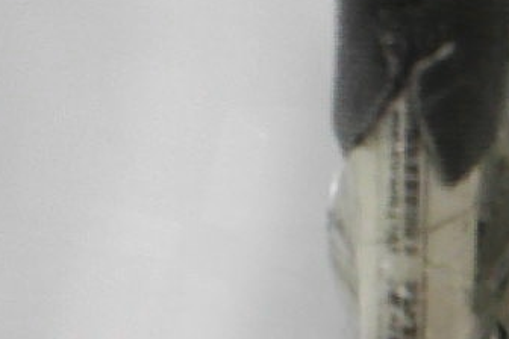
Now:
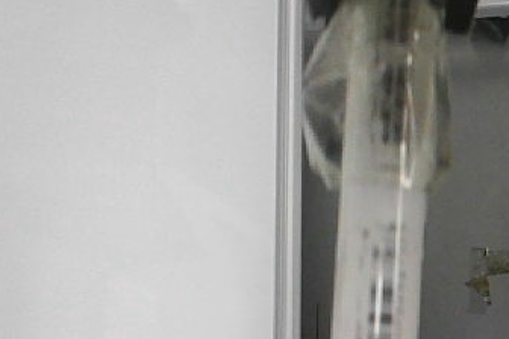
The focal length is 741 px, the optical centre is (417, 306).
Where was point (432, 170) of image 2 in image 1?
moved
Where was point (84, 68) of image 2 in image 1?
out of view
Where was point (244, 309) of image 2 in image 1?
hidden
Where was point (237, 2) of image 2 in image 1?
out of view
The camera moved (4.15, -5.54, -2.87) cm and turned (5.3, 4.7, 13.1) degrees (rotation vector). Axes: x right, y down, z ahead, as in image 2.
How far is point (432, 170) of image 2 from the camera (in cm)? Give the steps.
Match in image 1: it moved, so can't triangulate
Depth by eye ≈ 13.0 cm
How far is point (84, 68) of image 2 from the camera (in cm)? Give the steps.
Match in image 1: out of view, so can't triangulate
Depth by eye ≈ 34.7 cm
